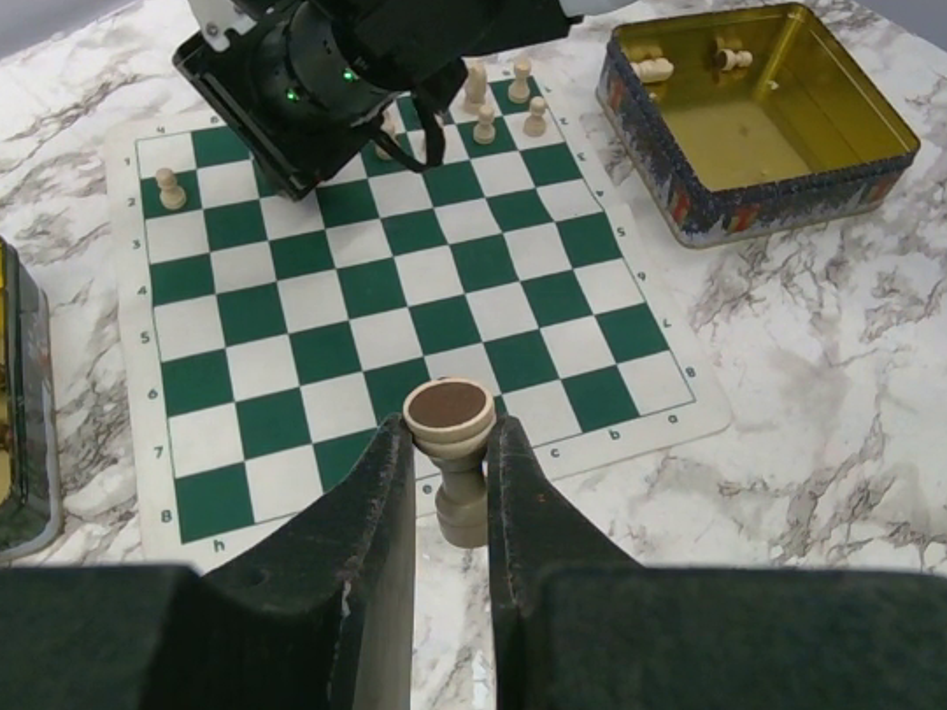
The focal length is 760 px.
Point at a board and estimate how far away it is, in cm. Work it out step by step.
Position in the image: (456, 270)
Opposite edges: (127, 358), (634, 225)
Span in pixels = √((634 − 127)² + (358 − 225)²) = 524 px
True span ≈ 33.2 cm
Distance from the camera = focal length × true span ÷ span in pixels = 760 × 33.2 ÷ 524 = 48.2 cm
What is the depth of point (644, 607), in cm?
3.3
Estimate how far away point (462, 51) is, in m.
0.290
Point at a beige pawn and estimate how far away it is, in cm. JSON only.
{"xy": [446, 407], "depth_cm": 13.8}
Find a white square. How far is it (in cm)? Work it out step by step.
Position in the image: (188, 323)
Opposite edges: (157, 334), (219, 321)
Span in pixels = √((219 − 157)² + (334 − 321)²) = 63 px
True span ≈ 3.6 cm
Distance from the camera = focal length × true span ÷ span in pixels = 760 × 3.6 ÷ 63 = 43.4 cm
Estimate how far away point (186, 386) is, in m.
0.433
